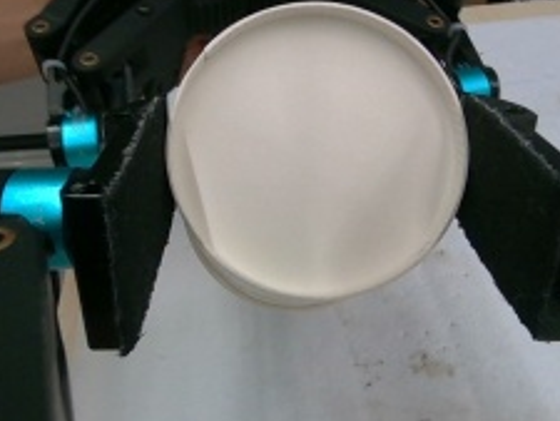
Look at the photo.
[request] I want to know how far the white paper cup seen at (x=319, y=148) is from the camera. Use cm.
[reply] 9.9 cm
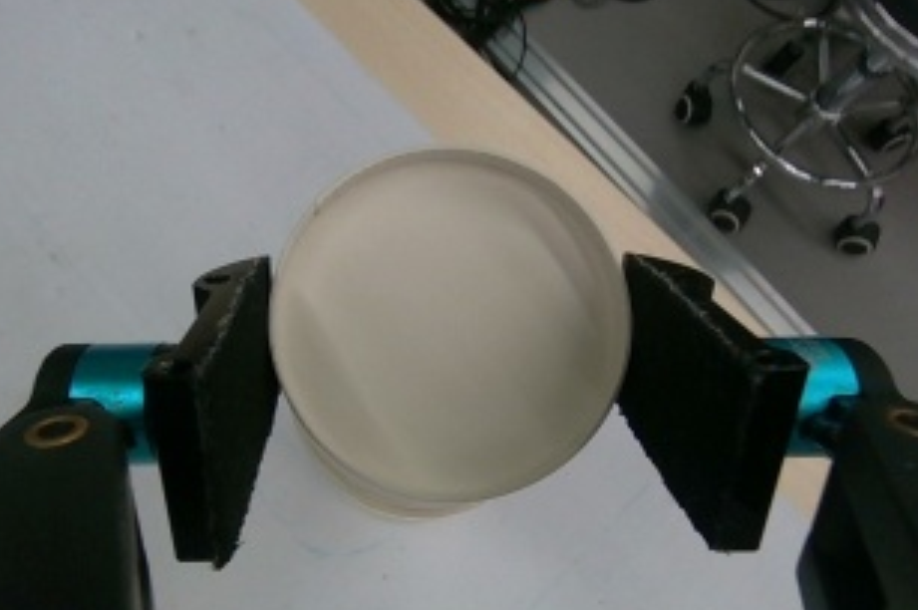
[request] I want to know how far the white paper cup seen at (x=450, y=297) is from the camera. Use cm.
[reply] 10.3 cm
